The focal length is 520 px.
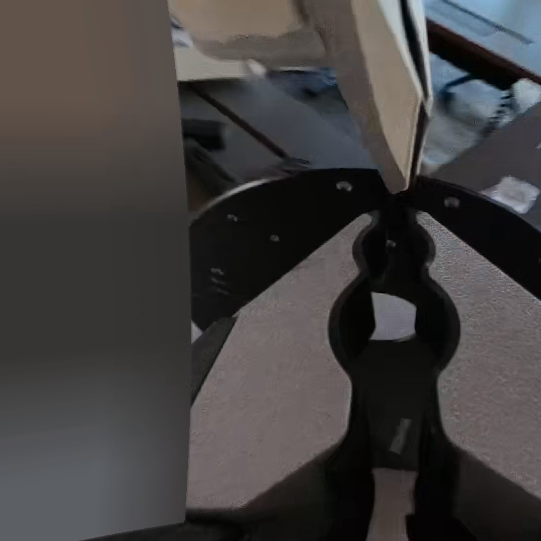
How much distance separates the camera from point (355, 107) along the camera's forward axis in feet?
0.418

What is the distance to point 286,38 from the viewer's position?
0.431 feet

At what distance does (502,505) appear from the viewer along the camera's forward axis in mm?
61

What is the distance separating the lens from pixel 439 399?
0.075m

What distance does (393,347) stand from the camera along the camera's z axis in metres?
0.231

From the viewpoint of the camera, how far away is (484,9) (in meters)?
1.677

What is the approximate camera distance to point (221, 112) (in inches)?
49.25

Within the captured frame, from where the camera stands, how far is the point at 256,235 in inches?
6.87

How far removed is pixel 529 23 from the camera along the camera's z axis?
160.9cm
